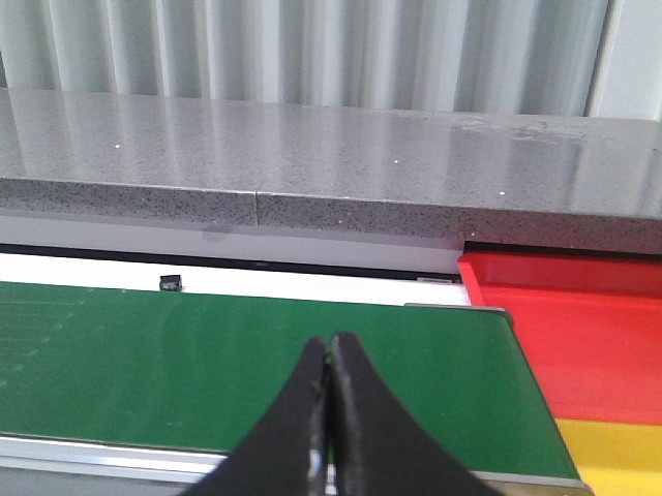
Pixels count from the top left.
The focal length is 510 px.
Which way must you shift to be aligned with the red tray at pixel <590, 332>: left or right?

right

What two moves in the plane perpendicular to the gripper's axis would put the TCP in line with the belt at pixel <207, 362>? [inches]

left: 3.1 inches, down: 4.5 inches

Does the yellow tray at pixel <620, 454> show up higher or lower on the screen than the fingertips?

lower

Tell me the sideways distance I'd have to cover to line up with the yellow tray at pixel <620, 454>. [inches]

right: 7.3 inches

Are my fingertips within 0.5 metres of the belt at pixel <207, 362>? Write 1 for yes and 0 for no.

1

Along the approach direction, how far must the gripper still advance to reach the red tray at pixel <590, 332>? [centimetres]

roughly 32.7 centimetres

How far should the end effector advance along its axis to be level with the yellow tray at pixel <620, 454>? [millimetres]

roughly 166 millimetres

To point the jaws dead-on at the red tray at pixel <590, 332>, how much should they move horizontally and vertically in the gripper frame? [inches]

right: 9.6 inches, down: 7.3 inches

